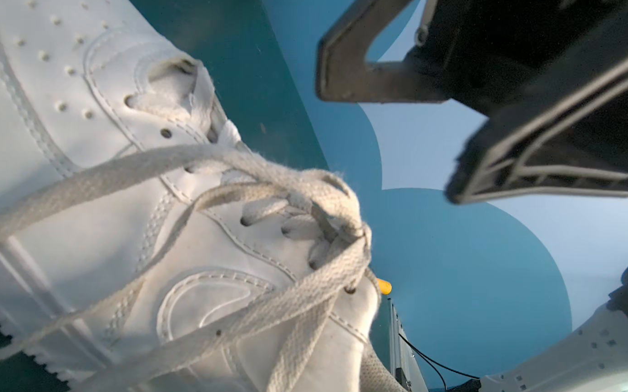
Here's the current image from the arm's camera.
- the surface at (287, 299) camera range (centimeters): 8.3
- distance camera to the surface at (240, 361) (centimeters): 8.4
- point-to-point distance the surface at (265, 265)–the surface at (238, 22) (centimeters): 40.5
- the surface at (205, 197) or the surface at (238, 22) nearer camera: surface at (205, 197)
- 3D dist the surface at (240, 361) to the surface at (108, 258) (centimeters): 4.9
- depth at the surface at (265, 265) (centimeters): 9.6
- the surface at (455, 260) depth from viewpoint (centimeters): 72.0
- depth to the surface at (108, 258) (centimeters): 8.0
